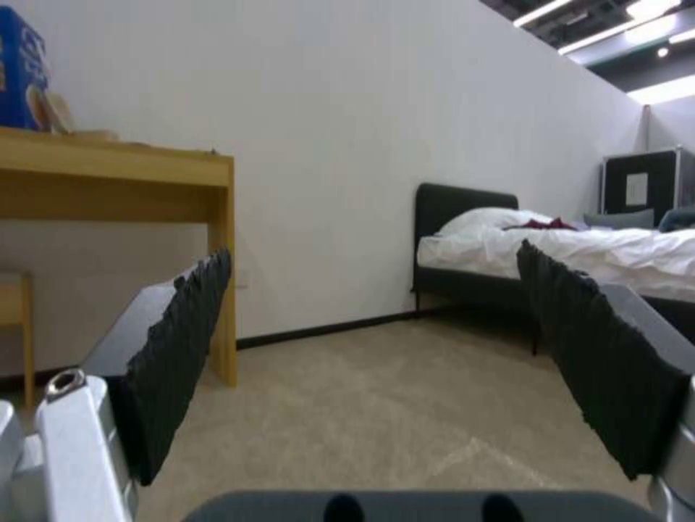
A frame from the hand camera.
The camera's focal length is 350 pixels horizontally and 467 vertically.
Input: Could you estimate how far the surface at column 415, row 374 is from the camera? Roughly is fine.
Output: 175 cm
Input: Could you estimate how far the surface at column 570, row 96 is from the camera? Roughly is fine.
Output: 407 cm
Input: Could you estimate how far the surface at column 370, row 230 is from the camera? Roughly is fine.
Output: 253 cm
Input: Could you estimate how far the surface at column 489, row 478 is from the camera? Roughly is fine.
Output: 104 cm
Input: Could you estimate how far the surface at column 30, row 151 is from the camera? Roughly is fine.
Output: 123 cm
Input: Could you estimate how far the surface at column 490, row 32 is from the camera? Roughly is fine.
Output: 319 cm
